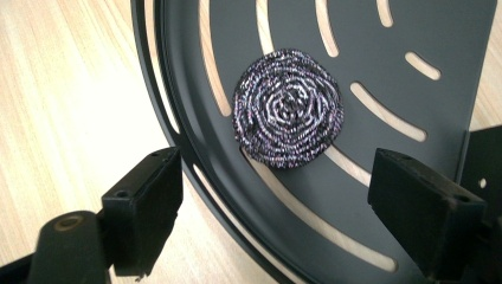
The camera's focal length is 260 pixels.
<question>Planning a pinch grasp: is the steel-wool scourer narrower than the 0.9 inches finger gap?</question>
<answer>no</answer>
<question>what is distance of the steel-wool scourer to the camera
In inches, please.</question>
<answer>5.1 inches.</answer>
